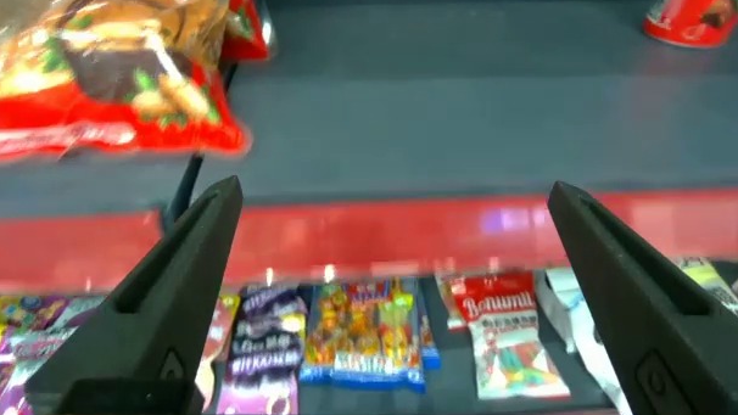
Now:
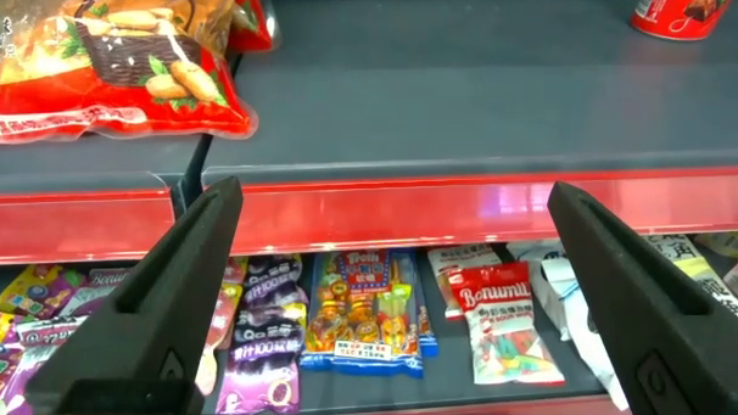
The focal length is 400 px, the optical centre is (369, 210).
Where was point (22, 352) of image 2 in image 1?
[14, 366]
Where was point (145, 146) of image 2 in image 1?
[132, 166]
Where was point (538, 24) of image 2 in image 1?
[545, 30]
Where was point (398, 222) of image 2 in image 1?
[401, 247]
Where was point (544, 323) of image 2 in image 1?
[549, 333]
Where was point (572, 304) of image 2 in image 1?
[579, 316]
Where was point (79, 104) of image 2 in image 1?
[62, 121]
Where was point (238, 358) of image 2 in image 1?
[235, 371]
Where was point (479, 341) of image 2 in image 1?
[482, 353]
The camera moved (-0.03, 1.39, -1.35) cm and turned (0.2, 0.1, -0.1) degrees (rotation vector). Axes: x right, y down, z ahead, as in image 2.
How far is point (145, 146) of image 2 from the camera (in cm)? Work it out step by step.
Match in image 1: (132, 166)
Lens distortion: small
Without the rotation = (132, 166) rotated by (-0.2, -0.1, 0.1) degrees = (131, 167)
Disparity in y = 167 - 146 = 21 px
Pixels from centre = 167 - 210 = -43 px
Depth = (focal length * move down - pixels from centre * move ahead) / disparity = (400 * 1.39 - (-43) * (-1.35)) / 21 = (556 - 58.05) / 21 = 497.95 / 21 = 23.7 cm
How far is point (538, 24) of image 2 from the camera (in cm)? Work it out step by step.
Match in image 1: (545, 30)
Lens distortion: small
Without the rotation = (545, 30) rotated by (-0.2, -0.1, 0.1) degrees = (544, 32)
Disparity in y = 32 - 24 = 8 px, too small to triangulate
Estimated depth ≈ 37.5 cm
